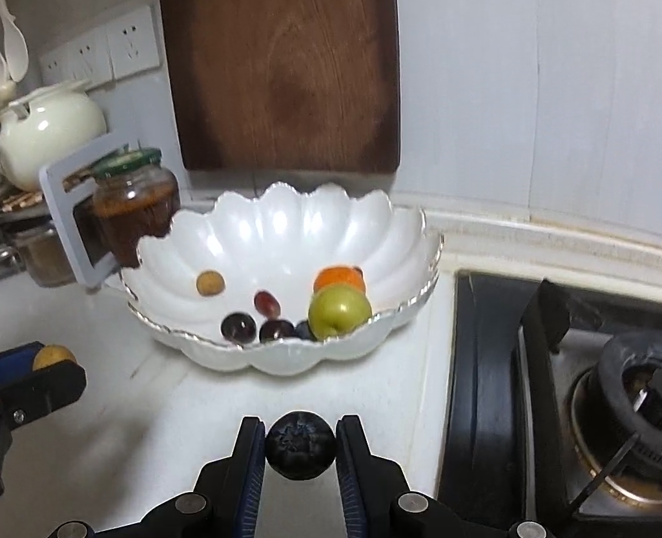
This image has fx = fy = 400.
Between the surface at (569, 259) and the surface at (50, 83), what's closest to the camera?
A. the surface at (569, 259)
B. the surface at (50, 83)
A
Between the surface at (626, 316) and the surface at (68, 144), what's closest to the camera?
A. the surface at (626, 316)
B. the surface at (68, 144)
A
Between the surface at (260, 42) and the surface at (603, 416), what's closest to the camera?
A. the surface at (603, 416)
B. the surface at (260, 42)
A
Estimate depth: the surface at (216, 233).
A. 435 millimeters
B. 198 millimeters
A
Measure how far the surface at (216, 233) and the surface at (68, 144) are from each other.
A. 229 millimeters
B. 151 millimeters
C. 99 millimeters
A
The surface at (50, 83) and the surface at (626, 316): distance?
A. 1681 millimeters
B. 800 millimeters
B
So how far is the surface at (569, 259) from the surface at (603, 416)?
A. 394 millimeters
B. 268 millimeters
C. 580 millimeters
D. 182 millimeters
B
